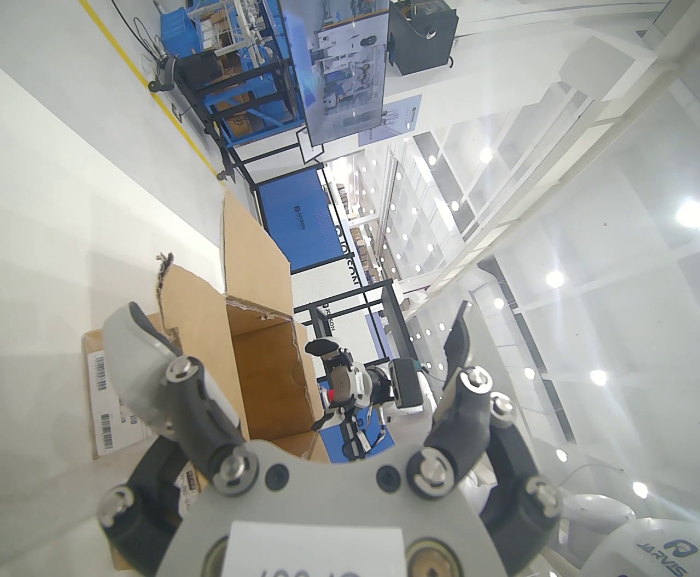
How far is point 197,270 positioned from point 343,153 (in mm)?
3641

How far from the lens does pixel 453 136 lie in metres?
4.501

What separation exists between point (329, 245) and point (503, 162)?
3.496 m

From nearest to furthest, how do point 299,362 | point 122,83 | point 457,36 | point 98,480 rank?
point 98,480, point 299,362, point 122,83, point 457,36

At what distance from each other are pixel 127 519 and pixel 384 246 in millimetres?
6007

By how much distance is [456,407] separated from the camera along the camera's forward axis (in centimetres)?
7.3

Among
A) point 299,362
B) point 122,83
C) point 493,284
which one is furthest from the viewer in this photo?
point 493,284

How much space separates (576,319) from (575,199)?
195.4cm

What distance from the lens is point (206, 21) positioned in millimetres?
2050

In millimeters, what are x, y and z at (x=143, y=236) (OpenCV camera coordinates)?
(-297, -88, 395)

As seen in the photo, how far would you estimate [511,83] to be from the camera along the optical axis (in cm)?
328.5

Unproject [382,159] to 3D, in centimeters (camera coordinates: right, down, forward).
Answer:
(90.1, -252.8, 489.0)

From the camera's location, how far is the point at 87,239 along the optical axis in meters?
0.291

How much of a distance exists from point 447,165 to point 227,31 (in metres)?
4.201

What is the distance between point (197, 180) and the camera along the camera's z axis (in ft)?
6.921

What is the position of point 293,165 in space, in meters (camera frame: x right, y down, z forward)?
(-0.568, -1.774, 3.598)

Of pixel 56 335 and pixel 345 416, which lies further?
pixel 345 416

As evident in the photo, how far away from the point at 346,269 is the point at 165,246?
2.854 m

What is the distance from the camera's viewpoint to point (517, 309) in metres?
4.989

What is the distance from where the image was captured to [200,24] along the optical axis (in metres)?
2.040

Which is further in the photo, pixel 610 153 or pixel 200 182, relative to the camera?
pixel 610 153

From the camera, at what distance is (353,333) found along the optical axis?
3.159 meters

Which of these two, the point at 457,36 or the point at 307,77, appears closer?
the point at 307,77
